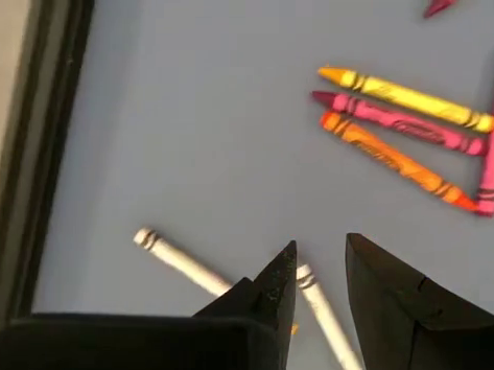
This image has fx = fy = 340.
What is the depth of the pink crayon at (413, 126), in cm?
17.3
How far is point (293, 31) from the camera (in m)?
0.18
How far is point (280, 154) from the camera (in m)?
0.18
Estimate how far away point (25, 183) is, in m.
0.18
